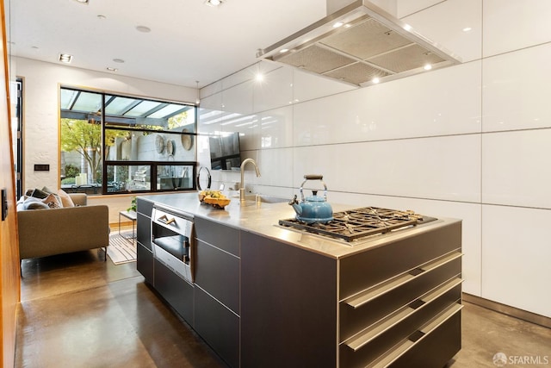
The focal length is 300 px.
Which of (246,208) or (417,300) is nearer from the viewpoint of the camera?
(417,300)

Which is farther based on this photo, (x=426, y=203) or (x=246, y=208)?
(x=426, y=203)

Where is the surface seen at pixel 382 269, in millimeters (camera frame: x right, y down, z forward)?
(457, 364, 1289)

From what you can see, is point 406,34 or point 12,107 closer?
point 406,34

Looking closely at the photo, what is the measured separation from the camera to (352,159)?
12.3ft

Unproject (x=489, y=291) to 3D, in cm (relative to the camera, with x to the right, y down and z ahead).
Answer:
(190, 96, 269)

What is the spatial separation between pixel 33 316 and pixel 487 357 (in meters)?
3.43

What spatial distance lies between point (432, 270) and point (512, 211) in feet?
4.97

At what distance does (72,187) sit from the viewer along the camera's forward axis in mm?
5898

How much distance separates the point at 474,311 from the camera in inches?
104

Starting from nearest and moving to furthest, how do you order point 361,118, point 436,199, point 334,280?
point 334,280 → point 436,199 → point 361,118

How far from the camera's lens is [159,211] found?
8.50ft

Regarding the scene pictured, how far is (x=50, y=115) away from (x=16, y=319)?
4323 millimetres

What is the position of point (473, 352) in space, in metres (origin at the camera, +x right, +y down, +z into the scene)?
(1.32, 1.12, 2.01)

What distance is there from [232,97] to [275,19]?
245cm

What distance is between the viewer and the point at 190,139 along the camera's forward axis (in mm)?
7332

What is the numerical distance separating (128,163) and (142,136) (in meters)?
0.66

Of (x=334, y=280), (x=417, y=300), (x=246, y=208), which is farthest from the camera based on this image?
(x=246, y=208)

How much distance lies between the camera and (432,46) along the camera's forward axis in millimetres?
1668

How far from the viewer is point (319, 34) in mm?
1518

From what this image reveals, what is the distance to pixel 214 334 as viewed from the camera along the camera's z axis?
6.09ft

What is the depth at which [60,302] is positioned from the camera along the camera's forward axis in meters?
2.78

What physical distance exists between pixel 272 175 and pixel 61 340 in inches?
141
